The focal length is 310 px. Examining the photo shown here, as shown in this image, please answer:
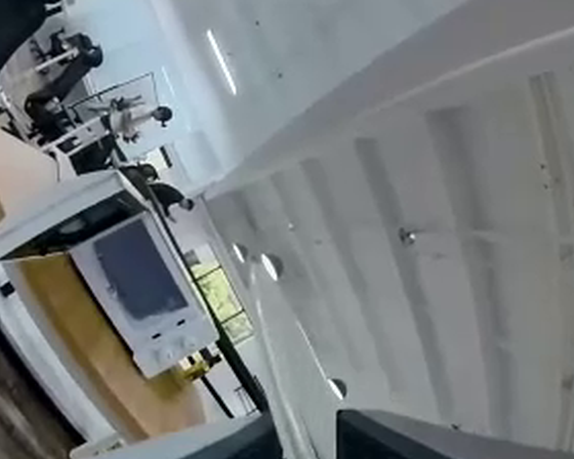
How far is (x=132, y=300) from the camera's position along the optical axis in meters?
0.82

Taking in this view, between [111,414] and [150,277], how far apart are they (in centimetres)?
37.8

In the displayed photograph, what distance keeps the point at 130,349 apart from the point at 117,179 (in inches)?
23.67

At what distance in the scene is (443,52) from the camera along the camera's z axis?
3.450ft

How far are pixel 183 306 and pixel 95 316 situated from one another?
24.6 centimetres

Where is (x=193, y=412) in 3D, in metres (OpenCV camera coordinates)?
(-0.371, 0.700, 1.051)

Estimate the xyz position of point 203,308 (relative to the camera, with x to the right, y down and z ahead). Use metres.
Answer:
(-0.250, 0.233, 0.891)

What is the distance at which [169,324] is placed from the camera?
853 millimetres

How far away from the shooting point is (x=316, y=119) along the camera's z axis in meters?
2.10

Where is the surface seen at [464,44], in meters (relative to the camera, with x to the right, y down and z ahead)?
(0.633, -0.699, 0.957)

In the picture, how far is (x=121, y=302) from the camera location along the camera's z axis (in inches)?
31.90

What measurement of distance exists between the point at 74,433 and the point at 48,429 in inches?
7.16

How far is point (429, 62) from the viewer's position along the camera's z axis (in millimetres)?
1134

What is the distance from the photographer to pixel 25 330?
1327 millimetres

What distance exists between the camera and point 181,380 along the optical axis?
1.17m

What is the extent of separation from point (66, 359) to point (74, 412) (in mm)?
1247

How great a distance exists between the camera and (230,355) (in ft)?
5.38
